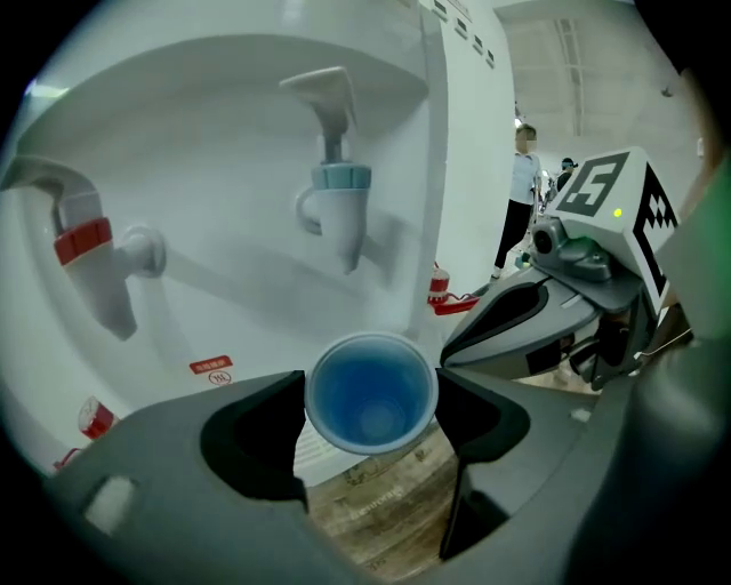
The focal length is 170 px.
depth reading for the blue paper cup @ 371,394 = 4.4 inches.
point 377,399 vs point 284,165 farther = Point 377,399.
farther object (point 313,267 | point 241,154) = Point 313,267.
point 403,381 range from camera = 4.2 inches.
